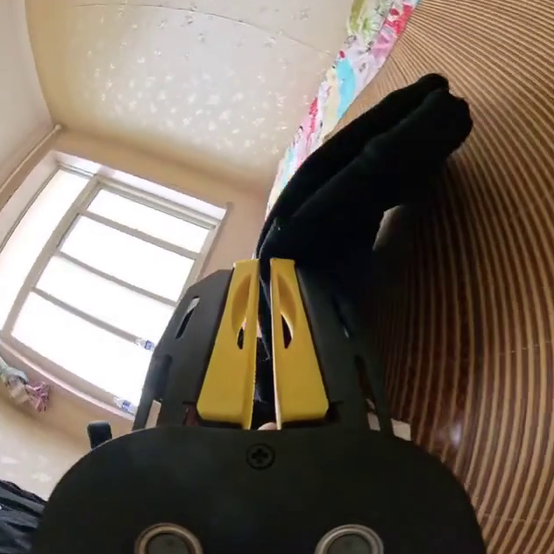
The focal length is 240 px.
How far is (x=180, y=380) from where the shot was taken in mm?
64

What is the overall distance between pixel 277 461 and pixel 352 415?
0.03 m

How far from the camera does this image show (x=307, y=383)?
6.8 cm

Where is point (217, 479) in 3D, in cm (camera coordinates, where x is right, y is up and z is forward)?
(-1.2, -4.3, 4.1)

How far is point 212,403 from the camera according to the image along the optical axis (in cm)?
6.1

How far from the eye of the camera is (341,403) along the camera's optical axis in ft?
0.20

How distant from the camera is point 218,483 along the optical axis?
4.0 centimetres

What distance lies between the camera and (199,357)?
7.1 centimetres

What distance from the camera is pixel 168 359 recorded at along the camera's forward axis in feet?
0.23

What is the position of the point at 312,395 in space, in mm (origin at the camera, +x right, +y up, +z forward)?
(10, -34, 65)

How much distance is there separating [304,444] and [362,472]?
1.5cm

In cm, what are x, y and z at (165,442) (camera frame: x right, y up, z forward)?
(-2.5, -3.9, 4.6)

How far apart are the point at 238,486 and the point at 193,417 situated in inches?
0.94

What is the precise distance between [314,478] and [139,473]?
0.125 ft

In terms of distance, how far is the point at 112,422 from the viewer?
131.0cm

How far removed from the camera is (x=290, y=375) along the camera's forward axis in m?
0.07

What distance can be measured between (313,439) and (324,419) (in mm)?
13

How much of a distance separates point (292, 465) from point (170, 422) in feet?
0.11
